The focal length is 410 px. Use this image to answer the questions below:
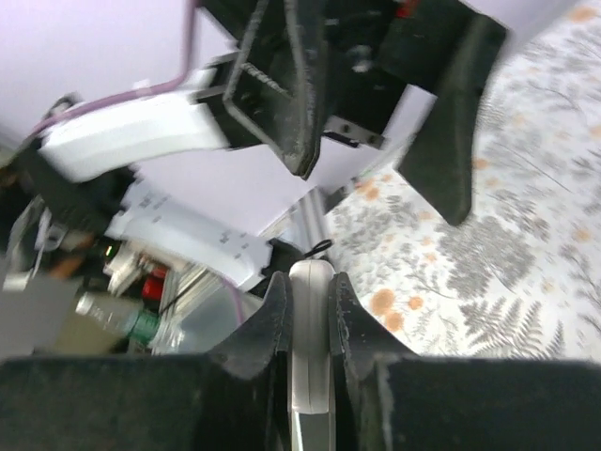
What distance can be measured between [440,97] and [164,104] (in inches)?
9.04

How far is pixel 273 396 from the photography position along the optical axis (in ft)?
0.152

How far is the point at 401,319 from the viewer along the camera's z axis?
527mm

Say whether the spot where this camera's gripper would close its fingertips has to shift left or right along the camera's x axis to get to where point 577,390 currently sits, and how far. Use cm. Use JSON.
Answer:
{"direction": "right", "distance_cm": 1.7}

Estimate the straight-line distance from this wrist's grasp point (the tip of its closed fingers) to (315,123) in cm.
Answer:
6.3

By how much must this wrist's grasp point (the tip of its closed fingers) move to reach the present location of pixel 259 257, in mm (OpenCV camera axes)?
(-59, 23, 393)

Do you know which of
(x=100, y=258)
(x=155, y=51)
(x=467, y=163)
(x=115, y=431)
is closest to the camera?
(x=115, y=431)

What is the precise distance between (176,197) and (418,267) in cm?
52.2

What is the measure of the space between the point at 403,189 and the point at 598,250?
0.310 metres

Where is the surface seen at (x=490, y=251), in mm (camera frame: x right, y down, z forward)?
(231, 32, 484)

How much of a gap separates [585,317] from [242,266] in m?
0.381

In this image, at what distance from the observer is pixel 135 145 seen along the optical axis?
1.257 feet

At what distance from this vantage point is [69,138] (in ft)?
1.279

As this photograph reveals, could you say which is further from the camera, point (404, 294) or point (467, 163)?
point (404, 294)

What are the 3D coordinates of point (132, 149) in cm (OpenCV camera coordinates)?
(-15.8, -7.1, 38.8)

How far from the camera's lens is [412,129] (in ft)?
2.487

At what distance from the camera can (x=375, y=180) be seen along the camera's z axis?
73.1 centimetres

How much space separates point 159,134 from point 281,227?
52.8 cm

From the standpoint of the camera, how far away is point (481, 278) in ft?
1.556

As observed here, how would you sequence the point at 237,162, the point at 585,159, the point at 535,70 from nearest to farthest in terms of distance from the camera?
the point at 585,159, the point at 535,70, the point at 237,162

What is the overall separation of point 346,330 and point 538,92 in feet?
2.001

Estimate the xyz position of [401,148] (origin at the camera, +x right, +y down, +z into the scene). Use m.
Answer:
(0.183, -0.138, 0.729)

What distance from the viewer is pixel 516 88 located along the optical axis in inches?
23.46

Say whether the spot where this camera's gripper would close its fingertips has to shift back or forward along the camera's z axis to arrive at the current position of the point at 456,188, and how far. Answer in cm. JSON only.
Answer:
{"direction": "forward", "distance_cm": 5.0}

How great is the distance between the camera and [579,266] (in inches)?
15.76

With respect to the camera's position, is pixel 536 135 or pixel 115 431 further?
pixel 536 135

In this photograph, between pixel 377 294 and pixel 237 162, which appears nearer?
pixel 377 294
